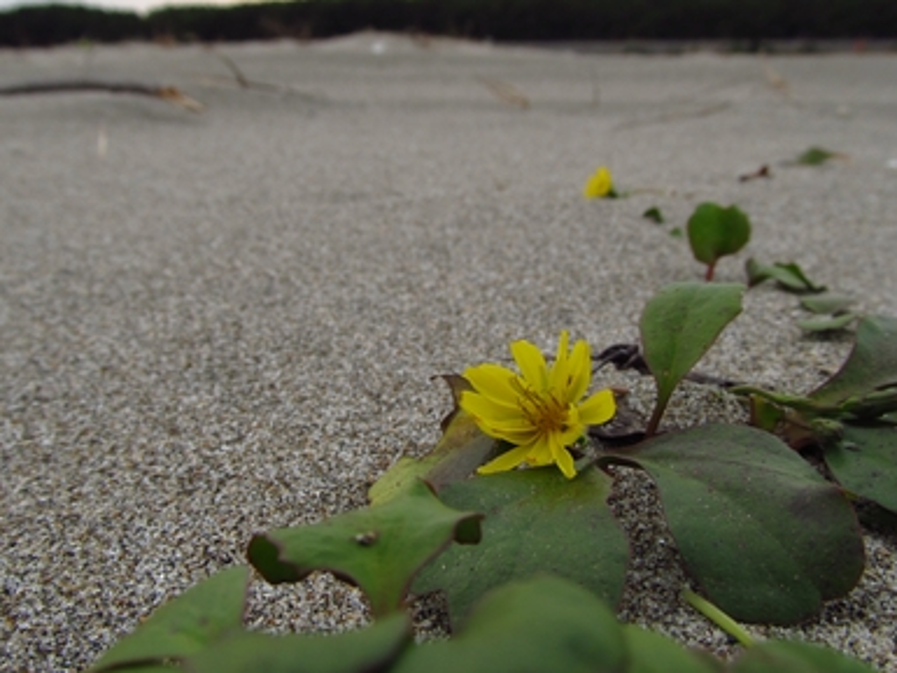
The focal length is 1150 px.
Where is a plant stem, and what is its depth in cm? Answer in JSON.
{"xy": [718, 618], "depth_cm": 20.5}
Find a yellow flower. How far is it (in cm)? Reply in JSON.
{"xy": [537, 406], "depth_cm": 23.0}
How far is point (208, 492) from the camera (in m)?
0.251
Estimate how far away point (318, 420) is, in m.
0.281
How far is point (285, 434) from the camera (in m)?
0.274
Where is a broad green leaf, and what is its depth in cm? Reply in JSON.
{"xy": [753, 520], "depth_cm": 21.5}
